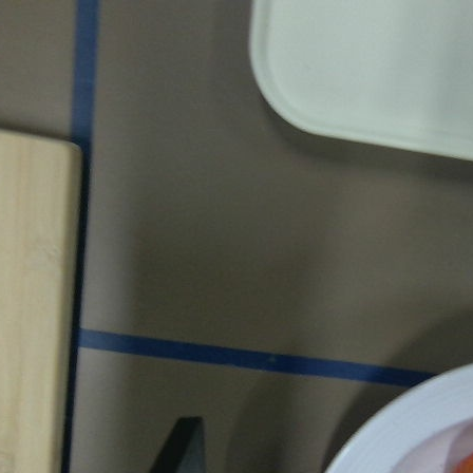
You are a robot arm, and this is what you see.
### how far from the bamboo cutting board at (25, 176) are the gripper tips right now
18.7 centimeters, roughly.

### how far from the round white plate at (396, 464) are the gripper tips right now
12.4 centimeters, roughly.

